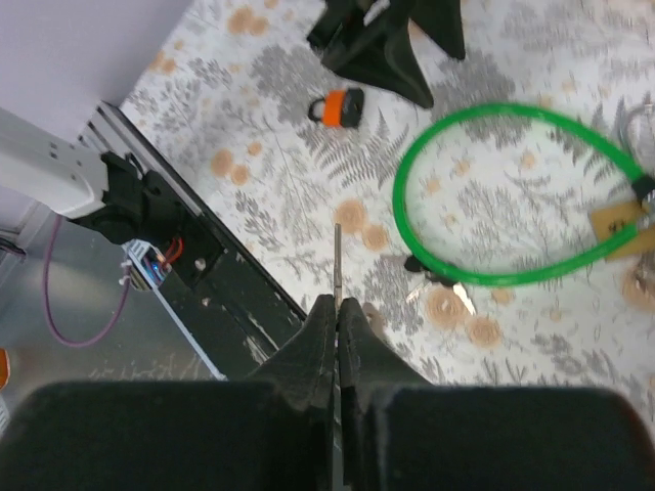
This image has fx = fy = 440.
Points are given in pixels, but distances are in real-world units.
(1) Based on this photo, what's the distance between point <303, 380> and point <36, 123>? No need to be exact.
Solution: 82 cm
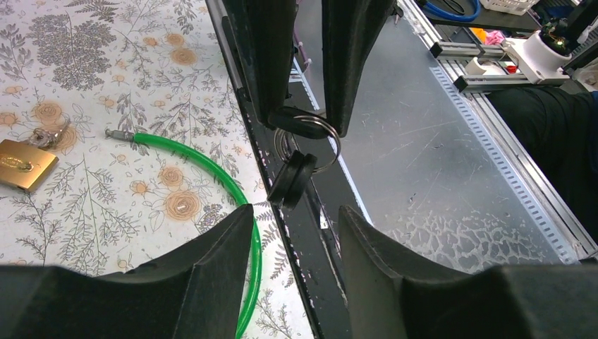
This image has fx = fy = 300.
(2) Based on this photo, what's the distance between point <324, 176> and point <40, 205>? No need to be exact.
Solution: 34 cm
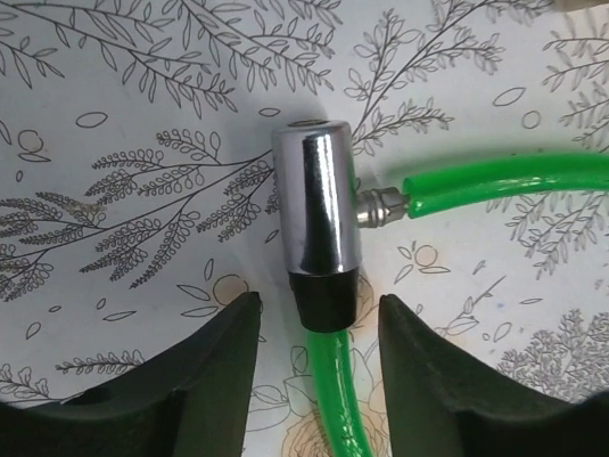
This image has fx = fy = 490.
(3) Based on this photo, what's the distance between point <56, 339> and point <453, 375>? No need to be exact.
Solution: 12 cm
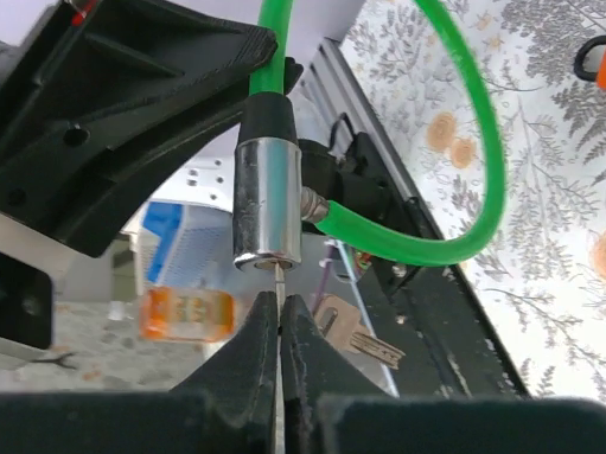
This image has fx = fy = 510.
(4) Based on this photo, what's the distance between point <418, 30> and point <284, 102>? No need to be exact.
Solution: 45 cm
